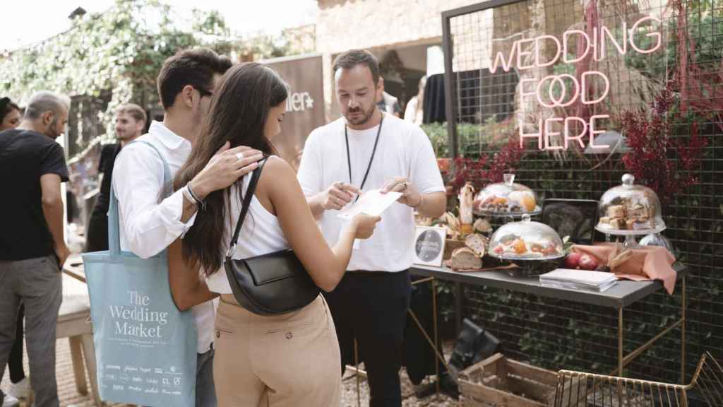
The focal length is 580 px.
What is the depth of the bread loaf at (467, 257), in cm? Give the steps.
Endpoints: (449, 260), (482, 260)
Actual size ≈ 18.6 cm
Apparent size = 482 - 449 = 33 px
Depth = focal length · actual size / apparent size = 580 · 18.6 / 33 = 326.9 cm
